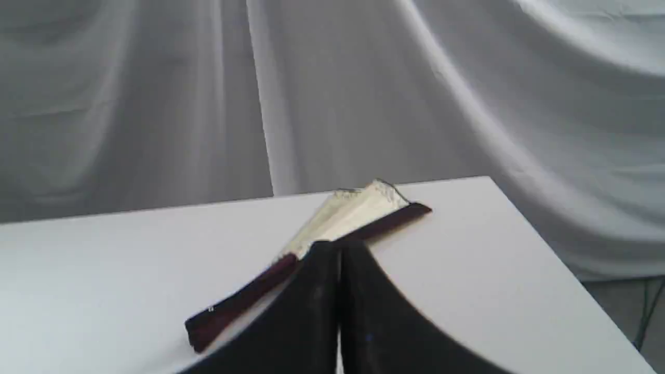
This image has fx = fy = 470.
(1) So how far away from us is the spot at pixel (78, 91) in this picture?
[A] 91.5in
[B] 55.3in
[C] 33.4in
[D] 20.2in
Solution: B
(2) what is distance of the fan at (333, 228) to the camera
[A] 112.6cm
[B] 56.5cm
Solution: B
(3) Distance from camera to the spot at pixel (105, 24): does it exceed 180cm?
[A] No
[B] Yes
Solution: A
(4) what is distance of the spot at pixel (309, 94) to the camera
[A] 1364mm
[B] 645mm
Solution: A
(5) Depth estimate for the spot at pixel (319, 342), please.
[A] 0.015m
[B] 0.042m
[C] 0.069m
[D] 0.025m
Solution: C
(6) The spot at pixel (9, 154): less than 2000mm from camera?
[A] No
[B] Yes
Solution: B
